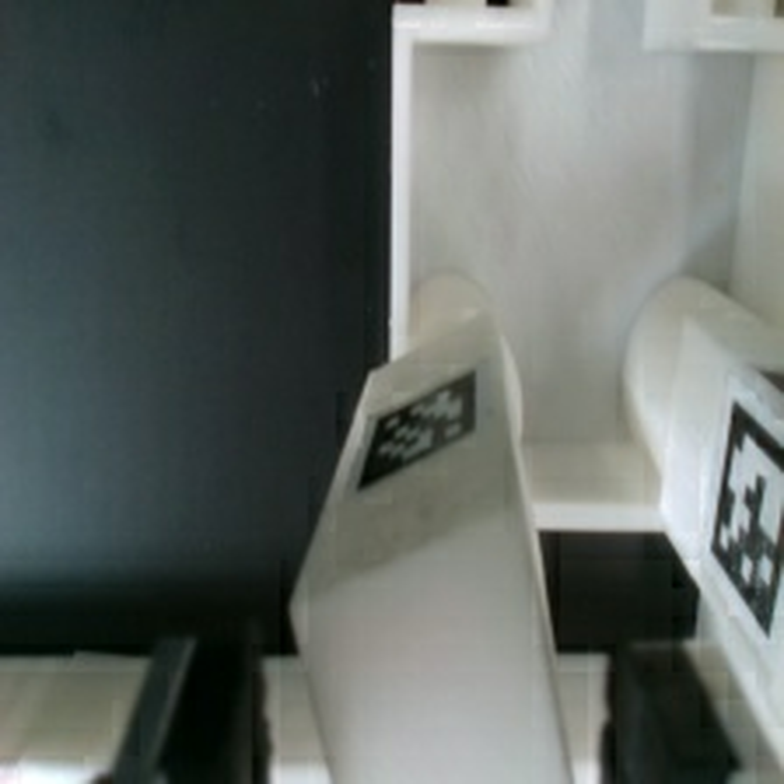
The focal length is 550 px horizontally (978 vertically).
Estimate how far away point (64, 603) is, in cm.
17.5
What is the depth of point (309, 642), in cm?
7.0
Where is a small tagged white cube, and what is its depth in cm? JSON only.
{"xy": [421, 607], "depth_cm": 6.9}
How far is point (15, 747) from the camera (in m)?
0.16
